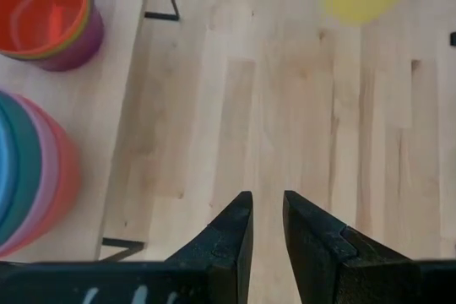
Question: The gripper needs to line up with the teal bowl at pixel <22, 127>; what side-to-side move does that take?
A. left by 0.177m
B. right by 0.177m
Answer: A

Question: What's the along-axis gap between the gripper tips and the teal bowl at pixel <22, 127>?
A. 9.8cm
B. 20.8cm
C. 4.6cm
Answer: A

